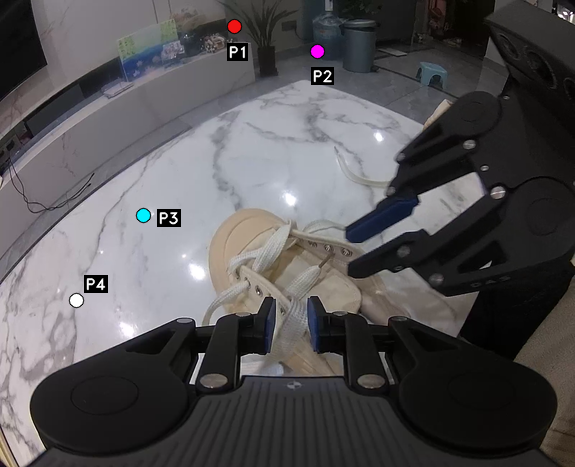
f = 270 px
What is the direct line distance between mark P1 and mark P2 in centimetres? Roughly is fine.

Just about 80 centimeters.

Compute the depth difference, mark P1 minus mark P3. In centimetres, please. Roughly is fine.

Approximately 102 centimeters.

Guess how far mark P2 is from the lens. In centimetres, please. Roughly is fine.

Maybe 188 centimeters.

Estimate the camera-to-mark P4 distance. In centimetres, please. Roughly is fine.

About 28 centimeters from the camera.

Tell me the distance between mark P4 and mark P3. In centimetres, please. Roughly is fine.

It's about 17 centimeters.

